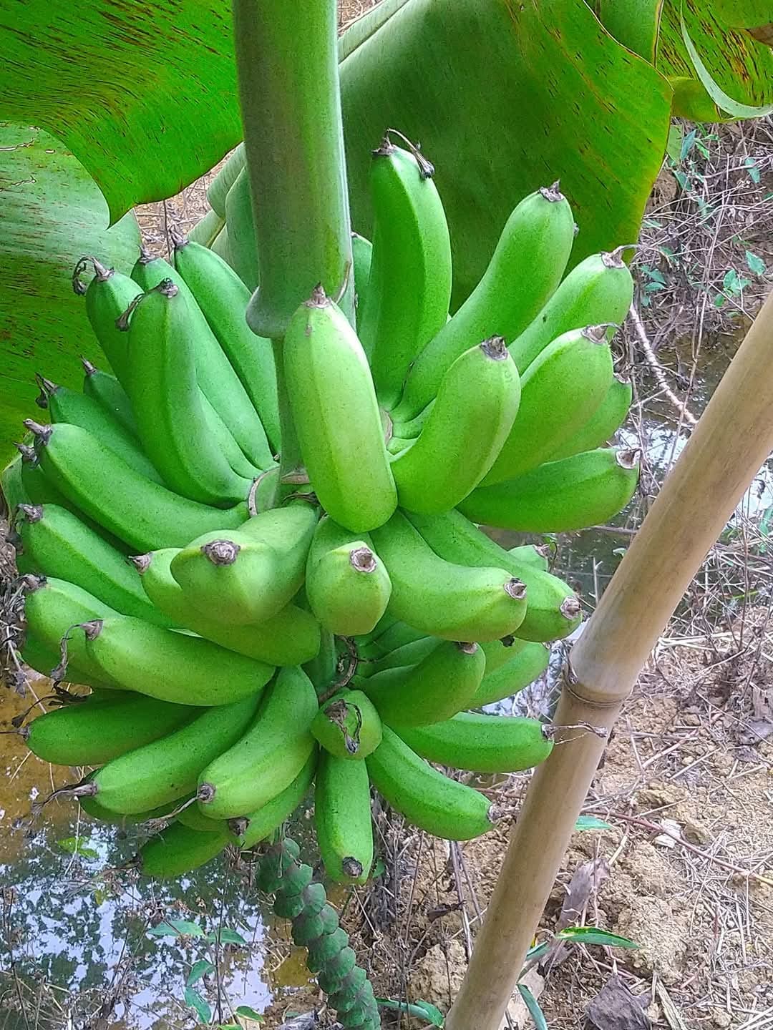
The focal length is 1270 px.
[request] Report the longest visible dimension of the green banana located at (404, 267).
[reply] About 14.4 cm
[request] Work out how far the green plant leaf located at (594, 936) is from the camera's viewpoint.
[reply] About 110.0 cm
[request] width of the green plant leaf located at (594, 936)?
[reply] About 1.4 cm
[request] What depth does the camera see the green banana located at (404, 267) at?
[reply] About 70.6 cm
